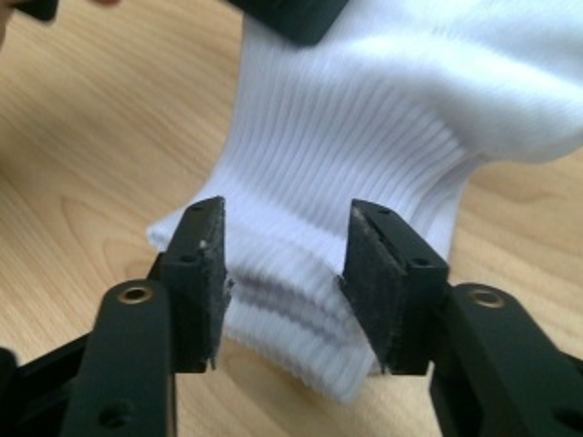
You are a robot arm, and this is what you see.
Relative to the camera, the ribbed cuff @ [297, 308] sits at a depth of 102 millimeters.
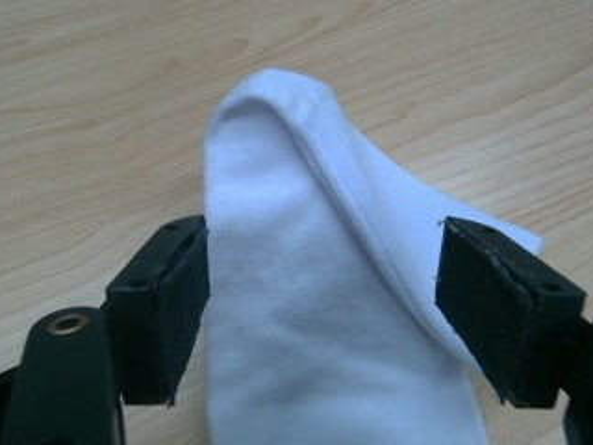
Relative to the camera, the folded white sock @ [328, 306] sits at a depth of 129 millimeters.
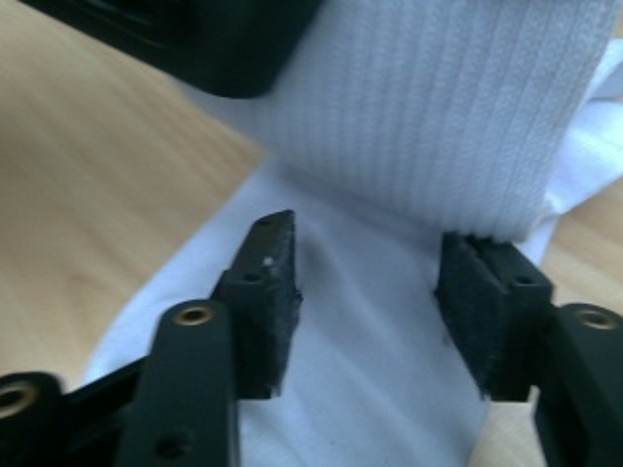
Relative to the camera, the sock @ [361, 388] sits at a depth of 101 millimeters.
